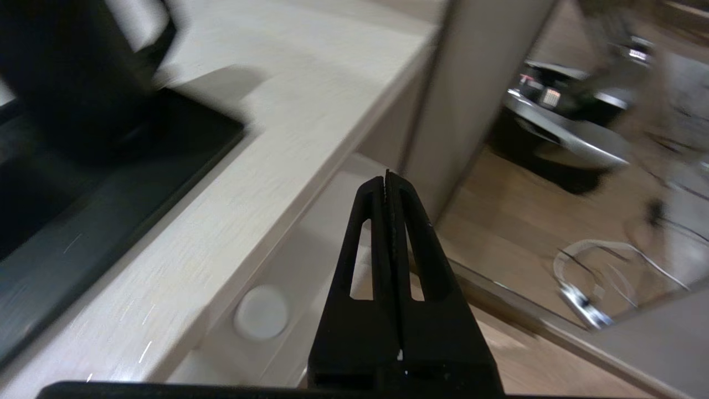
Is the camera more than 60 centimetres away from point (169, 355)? No.
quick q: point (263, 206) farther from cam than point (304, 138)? No.
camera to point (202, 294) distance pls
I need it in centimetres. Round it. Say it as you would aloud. Thirty-one centimetres.
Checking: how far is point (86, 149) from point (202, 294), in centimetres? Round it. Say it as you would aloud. Nineteen centimetres.
